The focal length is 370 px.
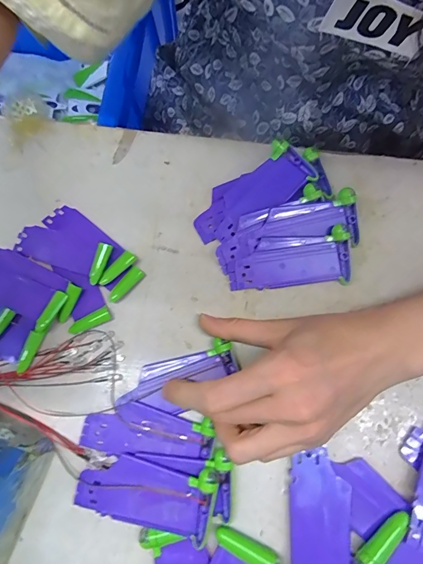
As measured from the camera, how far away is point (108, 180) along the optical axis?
306 mm

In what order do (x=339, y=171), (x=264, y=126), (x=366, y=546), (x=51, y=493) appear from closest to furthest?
(x=366, y=546) < (x=51, y=493) < (x=339, y=171) < (x=264, y=126)

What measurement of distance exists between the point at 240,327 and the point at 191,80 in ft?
0.961

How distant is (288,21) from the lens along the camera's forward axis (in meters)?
0.235

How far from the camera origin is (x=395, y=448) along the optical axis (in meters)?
0.243

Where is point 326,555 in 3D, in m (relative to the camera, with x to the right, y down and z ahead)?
(0.069, 0.165, 0.221)

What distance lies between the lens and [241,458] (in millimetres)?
212

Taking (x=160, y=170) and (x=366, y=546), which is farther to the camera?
(x=160, y=170)

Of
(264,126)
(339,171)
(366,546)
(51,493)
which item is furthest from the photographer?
(264,126)

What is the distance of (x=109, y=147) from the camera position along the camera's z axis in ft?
1.029

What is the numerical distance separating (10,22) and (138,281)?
0.209 meters

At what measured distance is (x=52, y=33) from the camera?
252 mm

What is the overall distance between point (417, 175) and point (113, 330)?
269 mm

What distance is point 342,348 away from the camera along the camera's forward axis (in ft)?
0.720

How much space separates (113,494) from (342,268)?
22.1 cm

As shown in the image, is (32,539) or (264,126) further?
(264,126)

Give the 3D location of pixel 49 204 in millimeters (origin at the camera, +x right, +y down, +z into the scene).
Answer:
(-133, -64, 300)

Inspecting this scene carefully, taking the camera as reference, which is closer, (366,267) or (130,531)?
(130,531)

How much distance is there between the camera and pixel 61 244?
0.947 ft

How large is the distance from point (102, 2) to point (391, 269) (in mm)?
266

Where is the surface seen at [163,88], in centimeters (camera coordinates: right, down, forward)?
(-5.2, -21.0, 39.8)

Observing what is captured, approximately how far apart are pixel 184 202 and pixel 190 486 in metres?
0.204

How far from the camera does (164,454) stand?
0.800ft
